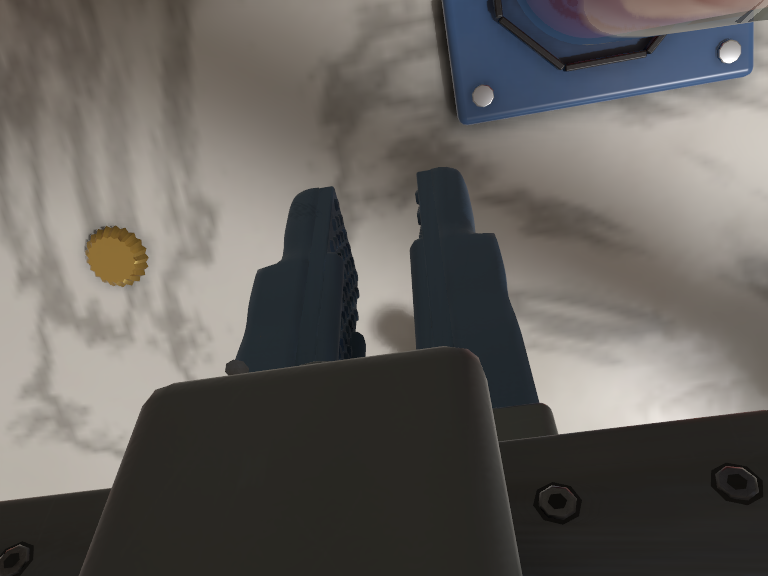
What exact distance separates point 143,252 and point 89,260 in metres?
0.027

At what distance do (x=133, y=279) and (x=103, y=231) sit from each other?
0.028 m

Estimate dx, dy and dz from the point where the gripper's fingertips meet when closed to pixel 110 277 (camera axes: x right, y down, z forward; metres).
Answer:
(-0.141, 0.010, 0.174)

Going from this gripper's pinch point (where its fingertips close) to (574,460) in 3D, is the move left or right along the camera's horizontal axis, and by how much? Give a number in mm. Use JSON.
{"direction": "right", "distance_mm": 20}

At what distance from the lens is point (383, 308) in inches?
13.24

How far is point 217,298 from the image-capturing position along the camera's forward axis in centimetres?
33.9

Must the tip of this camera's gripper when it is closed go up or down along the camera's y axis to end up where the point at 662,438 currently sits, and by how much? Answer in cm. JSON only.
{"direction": "down", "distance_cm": 3.1}

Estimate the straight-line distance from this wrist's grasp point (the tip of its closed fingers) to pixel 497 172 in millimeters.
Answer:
168

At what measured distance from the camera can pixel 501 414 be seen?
0.087 metres

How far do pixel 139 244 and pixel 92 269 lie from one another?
1.08 inches

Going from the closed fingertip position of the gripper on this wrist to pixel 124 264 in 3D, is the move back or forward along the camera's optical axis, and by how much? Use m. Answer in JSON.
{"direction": "forward", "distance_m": 0.171}

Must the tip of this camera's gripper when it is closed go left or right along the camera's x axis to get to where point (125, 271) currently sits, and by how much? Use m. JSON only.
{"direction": "left", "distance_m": 0.133}

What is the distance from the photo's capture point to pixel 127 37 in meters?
0.300

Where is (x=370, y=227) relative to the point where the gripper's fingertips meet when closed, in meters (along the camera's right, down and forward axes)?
(-0.007, -0.015, 0.165)

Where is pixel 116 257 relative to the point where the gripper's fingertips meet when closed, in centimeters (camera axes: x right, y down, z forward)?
(-13.7, -0.1, 17.0)

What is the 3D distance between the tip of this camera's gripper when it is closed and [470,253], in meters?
0.043

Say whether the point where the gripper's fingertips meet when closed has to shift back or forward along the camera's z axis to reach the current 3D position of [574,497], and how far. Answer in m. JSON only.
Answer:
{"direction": "back", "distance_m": 0.091}

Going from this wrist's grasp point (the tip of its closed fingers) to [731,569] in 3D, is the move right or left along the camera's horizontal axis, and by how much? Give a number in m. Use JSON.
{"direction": "right", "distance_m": 0.031}

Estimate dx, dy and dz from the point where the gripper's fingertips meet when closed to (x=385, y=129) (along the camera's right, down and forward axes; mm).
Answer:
(0, -61, 150)

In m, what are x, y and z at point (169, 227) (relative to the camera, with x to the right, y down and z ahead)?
(-0.109, -0.031, 0.328)
